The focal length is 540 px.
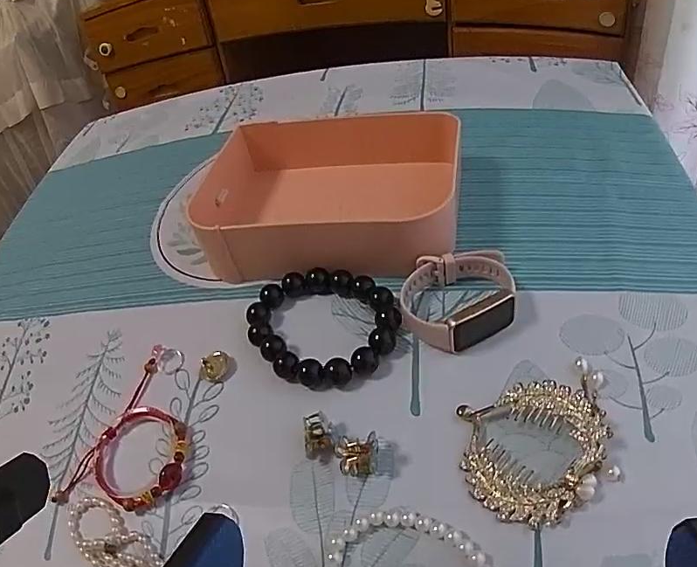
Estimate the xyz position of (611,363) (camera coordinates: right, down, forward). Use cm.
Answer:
(14.2, 4.1, 26.3)

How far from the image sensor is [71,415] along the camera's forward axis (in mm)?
317

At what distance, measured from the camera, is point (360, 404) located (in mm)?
278

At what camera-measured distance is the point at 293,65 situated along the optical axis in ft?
3.636

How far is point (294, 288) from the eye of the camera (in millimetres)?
337

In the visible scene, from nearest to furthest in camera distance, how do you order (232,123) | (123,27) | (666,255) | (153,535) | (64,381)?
(153,535)
(666,255)
(64,381)
(232,123)
(123,27)

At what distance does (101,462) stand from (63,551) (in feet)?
0.194

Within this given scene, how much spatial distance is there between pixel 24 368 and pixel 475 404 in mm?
334

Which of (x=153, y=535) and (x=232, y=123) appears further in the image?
(x=232, y=123)

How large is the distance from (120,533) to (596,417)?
25.7cm

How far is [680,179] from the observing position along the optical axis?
1.195 feet

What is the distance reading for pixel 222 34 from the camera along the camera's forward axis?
107.1 cm

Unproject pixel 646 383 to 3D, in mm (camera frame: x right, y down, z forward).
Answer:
(158, 50, 250)

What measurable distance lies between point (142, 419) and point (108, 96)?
3.906ft

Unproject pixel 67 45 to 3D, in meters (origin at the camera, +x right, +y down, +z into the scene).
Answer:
(-0.743, -0.633, 1.153)

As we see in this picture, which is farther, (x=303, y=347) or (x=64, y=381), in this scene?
(x=64, y=381)

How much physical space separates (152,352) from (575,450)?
0.264 meters

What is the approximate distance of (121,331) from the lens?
0.358 metres

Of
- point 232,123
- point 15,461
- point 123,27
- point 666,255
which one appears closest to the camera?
point 15,461

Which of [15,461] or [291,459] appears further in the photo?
[291,459]

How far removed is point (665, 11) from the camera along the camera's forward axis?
2.039 ft

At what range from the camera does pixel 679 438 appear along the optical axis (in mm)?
224

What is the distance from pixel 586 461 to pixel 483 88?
1.304ft
